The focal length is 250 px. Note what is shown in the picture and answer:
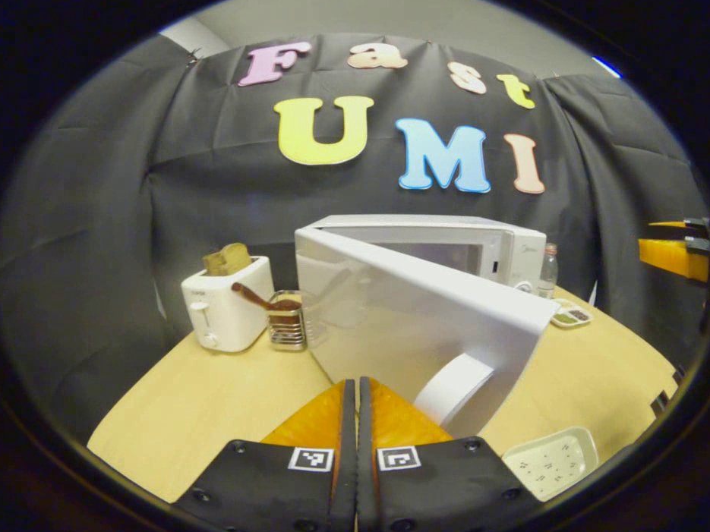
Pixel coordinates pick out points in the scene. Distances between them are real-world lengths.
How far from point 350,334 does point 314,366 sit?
0.23 metres

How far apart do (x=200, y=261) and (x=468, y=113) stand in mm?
1229

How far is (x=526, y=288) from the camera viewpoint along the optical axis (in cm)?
37.2

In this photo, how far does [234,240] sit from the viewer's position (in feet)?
2.52

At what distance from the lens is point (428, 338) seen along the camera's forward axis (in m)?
0.14

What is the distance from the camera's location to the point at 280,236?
79.4 cm

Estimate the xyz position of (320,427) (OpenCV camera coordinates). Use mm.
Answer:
(-16, 81, 84)

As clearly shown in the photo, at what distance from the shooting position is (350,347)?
0.820ft

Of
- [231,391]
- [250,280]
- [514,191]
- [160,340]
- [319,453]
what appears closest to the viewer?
[319,453]

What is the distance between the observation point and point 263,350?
45.7 centimetres

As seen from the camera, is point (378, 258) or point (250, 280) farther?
point (250, 280)

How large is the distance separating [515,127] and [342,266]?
43.88 inches

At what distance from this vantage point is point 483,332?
0.353ft

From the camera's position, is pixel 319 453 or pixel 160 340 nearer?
pixel 319 453

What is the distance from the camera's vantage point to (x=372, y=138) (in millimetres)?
744

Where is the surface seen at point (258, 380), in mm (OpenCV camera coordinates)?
(-170, 227, 357)

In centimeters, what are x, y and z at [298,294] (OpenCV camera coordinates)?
(-12.5, 7.3, 52.6)

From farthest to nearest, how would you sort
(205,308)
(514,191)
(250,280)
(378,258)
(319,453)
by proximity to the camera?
(514,191), (250,280), (205,308), (378,258), (319,453)

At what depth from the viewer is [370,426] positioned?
0.09 metres

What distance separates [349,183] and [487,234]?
0.54m

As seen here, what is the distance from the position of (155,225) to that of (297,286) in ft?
2.06

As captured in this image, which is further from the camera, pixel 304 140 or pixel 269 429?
pixel 304 140

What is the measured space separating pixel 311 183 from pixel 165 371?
738 millimetres
